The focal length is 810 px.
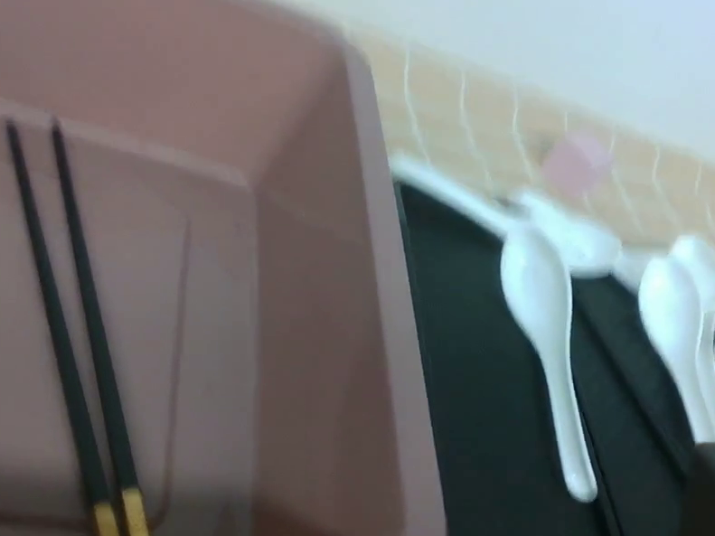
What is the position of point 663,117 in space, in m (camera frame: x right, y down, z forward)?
(0.274, -0.135, 0.720)

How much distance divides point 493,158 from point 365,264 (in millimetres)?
285

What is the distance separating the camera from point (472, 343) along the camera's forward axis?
1.445 feet

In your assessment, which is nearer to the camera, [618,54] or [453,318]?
[453,318]

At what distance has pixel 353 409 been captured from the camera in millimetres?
292

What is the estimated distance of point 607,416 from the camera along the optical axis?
43.7 centimetres

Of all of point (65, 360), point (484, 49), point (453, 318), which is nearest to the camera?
point (65, 360)

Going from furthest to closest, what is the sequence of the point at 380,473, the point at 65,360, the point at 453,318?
the point at 453,318, the point at 65,360, the point at 380,473

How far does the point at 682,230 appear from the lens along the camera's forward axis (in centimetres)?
66.4

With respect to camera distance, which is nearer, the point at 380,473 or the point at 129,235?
the point at 380,473

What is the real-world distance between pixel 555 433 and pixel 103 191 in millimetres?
260

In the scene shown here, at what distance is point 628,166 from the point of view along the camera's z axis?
69.8 cm

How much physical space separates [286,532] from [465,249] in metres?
0.234

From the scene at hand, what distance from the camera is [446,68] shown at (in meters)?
0.631

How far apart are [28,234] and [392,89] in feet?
0.922

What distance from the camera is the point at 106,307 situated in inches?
14.45

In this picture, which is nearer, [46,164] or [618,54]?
[46,164]

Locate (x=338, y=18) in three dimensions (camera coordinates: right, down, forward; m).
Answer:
(-0.013, -0.181, 0.605)

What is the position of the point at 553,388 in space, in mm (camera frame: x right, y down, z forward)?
(107, 66, 439)

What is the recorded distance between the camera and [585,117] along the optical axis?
707mm

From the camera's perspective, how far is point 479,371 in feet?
1.408

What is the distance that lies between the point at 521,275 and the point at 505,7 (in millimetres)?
242

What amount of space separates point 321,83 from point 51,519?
0.772ft
